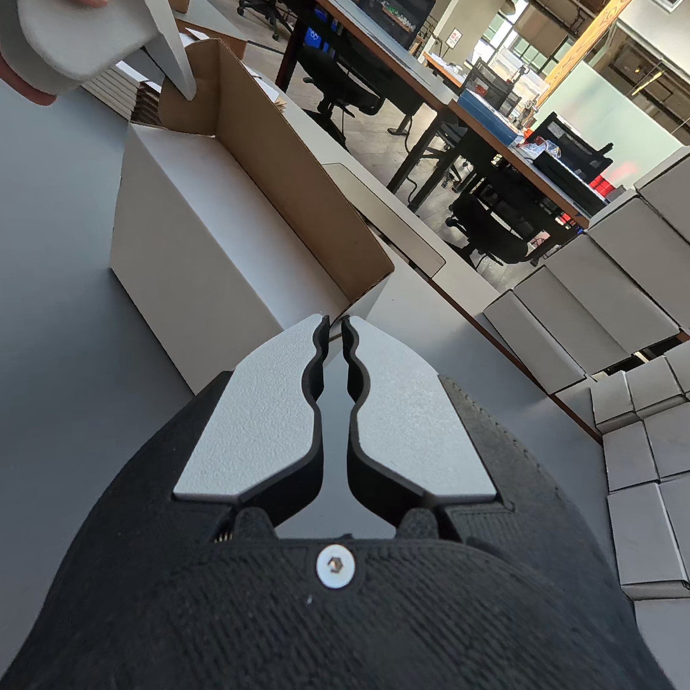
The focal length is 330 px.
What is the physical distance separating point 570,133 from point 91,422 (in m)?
2.522

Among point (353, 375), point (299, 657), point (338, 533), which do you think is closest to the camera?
point (299, 657)

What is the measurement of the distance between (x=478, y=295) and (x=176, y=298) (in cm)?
49.0

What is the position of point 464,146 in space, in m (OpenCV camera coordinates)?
(0.560, -0.942, 1.536)

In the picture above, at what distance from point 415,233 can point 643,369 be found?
399mm

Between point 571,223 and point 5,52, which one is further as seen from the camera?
point 571,223

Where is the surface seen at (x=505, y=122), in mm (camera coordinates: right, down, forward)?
(669, -936, 1369)

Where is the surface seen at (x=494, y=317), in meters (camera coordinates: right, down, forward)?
(0.229, -0.045, 0.507)

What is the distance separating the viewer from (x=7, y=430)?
6.05 inches

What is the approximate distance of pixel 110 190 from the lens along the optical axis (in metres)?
0.268

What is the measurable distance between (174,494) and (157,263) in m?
0.161

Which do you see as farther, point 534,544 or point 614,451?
point 614,451

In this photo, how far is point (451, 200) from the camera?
11.529ft

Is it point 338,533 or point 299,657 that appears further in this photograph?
point 338,533

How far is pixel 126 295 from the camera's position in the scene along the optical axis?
22.4cm

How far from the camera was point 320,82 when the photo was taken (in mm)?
2016

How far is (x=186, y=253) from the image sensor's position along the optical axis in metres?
0.165

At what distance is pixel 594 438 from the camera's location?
1.554 feet

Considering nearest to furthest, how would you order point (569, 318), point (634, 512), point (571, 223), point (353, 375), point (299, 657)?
point (299, 657)
point (353, 375)
point (634, 512)
point (569, 318)
point (571, 223)

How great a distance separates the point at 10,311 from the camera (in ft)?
0.593

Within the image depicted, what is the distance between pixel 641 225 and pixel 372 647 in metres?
0.481

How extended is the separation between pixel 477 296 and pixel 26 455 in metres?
0.560

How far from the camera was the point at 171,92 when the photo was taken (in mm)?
162
